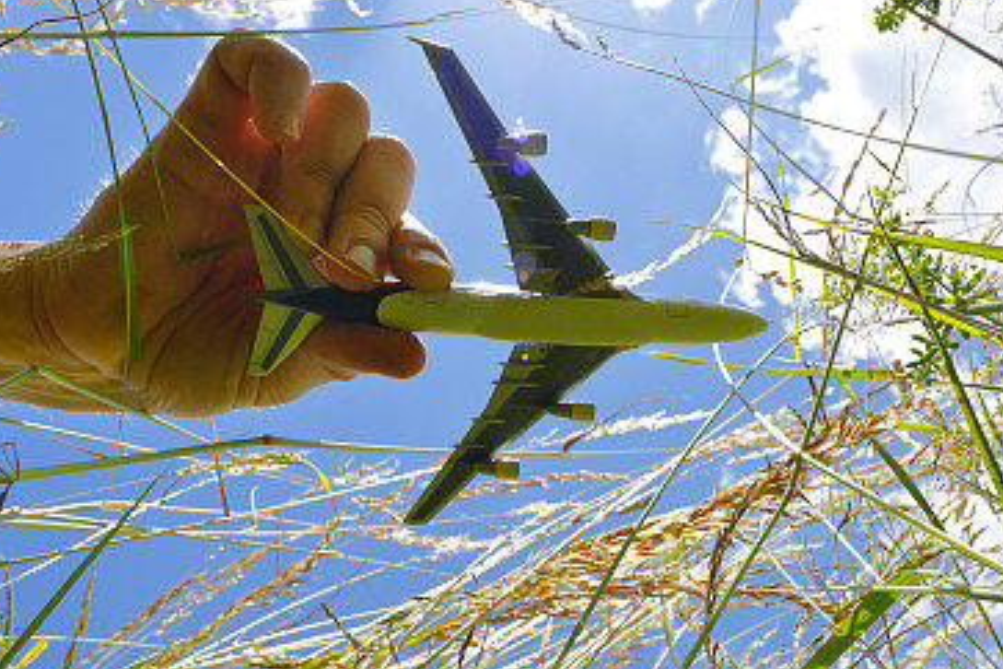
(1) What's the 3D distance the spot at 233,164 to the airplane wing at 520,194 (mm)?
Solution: Best guess: 117 mm.
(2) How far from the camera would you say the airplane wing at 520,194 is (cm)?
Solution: It's about 36.0 cm away.
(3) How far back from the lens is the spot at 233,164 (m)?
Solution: It's 0.407 m away.
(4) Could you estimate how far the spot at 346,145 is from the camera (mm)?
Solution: It's 392 mm away.
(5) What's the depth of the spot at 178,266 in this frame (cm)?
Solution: I'd say 41.1 cm.
